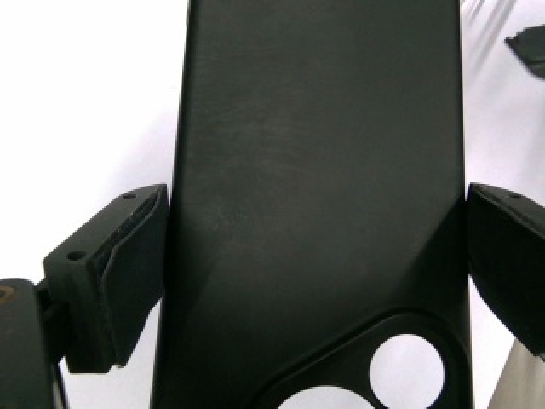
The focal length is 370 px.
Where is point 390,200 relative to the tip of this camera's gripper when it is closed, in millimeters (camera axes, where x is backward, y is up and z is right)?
(27, 7, 11)

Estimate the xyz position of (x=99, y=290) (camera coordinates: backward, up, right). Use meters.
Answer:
(-0.062, -0.014, -0.028)

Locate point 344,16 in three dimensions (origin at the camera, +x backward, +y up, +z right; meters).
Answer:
(-0.091, 0.047, 0.018)

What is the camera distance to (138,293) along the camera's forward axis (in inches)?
2.93

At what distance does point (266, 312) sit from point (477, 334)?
19.5cm

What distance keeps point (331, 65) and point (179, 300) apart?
0.216 ft

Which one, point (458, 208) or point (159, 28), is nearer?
point (458, 208)

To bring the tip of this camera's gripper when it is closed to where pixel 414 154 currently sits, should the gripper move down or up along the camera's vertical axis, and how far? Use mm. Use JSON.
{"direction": "up", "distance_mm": 18}

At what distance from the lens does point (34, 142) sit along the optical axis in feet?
0.702

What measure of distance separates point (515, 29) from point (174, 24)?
0.855ft

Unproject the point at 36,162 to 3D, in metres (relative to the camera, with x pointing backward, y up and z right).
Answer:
(-0.211, 0.023, -0.131)

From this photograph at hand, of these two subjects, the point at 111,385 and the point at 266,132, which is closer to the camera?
the point at 266,132

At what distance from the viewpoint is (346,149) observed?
8.6 cm

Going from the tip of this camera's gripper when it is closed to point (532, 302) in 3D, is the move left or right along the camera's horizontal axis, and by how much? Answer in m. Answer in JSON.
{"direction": "right", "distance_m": 0.031}

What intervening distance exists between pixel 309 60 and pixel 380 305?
60mm

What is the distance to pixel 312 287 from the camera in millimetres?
82

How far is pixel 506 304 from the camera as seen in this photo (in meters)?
0.071

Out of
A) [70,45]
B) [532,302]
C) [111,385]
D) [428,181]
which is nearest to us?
[532,302]

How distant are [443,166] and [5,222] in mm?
217

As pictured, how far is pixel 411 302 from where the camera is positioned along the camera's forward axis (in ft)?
0.266

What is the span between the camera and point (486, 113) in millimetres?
259

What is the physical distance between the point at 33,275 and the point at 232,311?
0.539 feet

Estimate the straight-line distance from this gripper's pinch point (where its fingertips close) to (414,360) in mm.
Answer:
146

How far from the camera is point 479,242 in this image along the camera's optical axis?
3.11 inches

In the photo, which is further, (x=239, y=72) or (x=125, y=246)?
(x=239, y=72)

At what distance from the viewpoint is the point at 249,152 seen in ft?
0.284

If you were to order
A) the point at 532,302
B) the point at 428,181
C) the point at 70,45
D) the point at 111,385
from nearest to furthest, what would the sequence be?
the point at 532,302 → the point at 428,181 → the point at 111,385 → the point at 70,45
